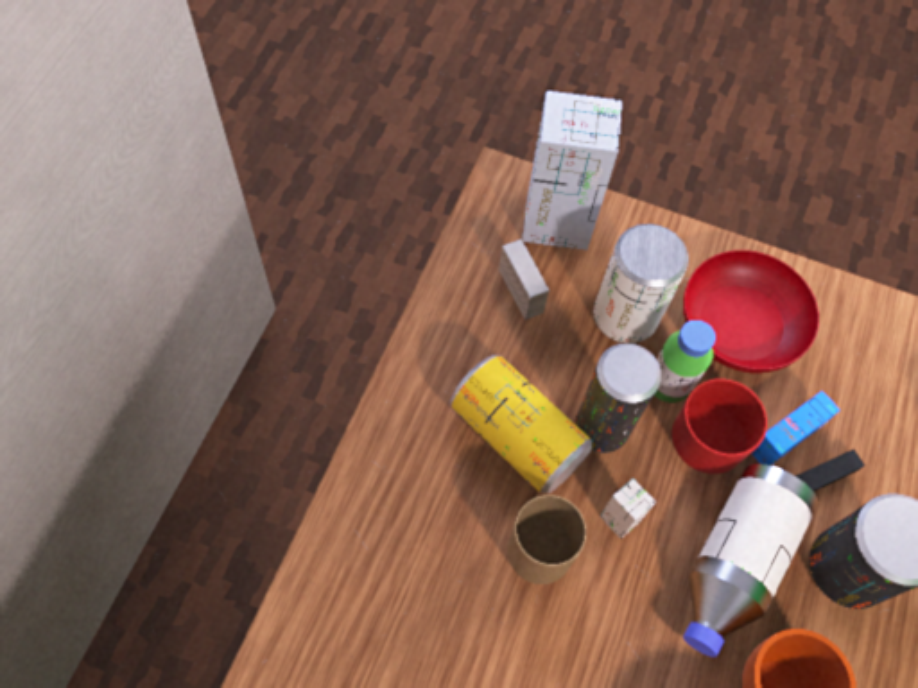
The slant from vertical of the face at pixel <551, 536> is 90 deg.
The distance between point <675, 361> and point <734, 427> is 10.8 cm.
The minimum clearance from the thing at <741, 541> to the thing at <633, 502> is 5.5 cm.
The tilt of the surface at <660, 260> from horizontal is 0 deg.
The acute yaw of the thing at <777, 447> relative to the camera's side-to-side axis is 35 deg.
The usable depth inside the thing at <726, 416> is 5.3 cm.
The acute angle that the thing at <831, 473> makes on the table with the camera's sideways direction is 24 deg.
